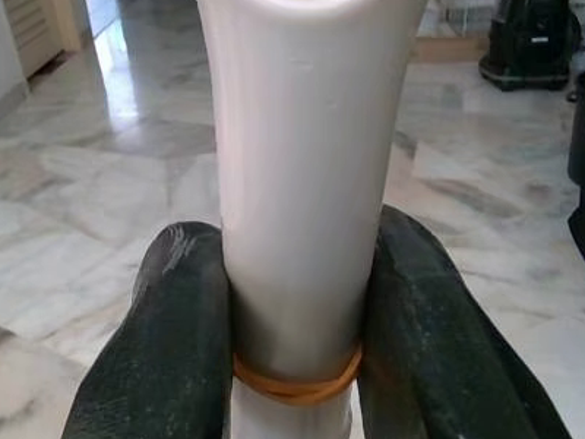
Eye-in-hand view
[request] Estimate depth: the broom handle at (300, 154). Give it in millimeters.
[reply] about 66 millimeters
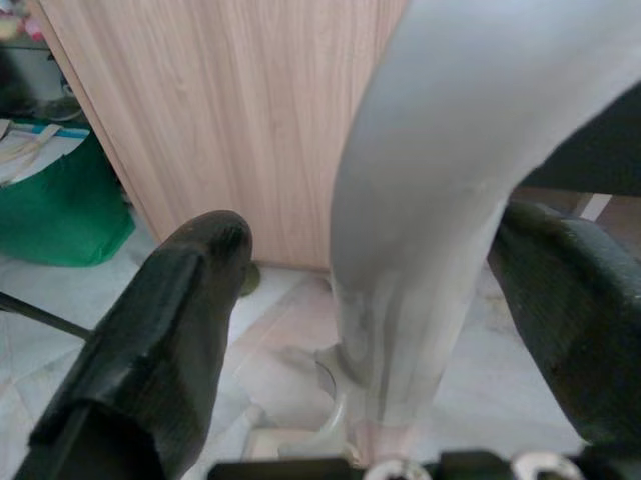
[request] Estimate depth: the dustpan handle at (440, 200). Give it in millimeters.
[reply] about 71 millimeters
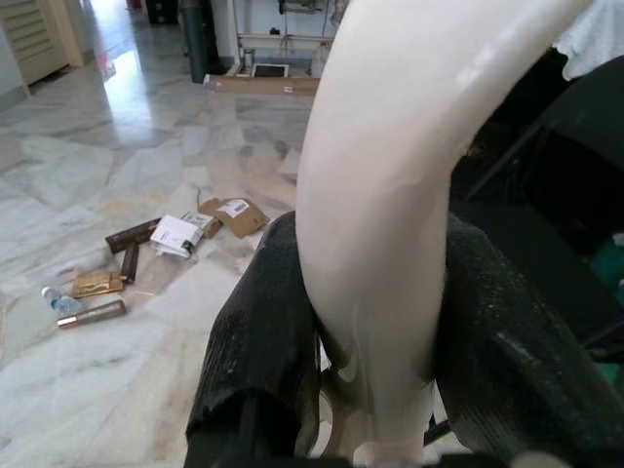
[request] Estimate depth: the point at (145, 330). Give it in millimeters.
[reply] about 1009 millimeters
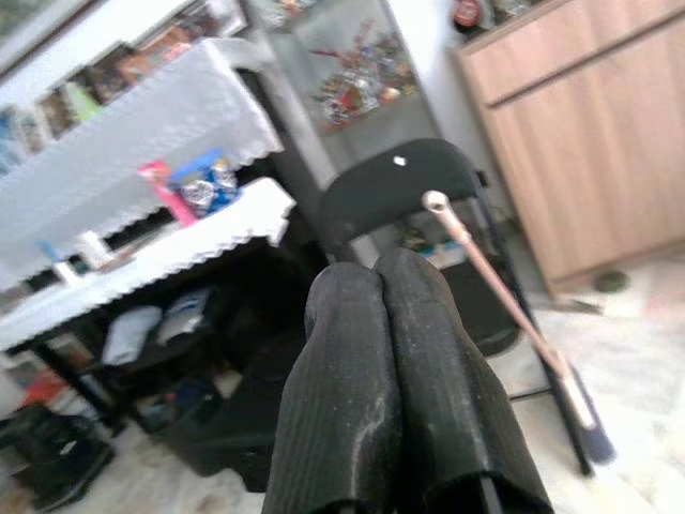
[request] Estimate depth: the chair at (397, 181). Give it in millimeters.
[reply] about 1084 millimeters
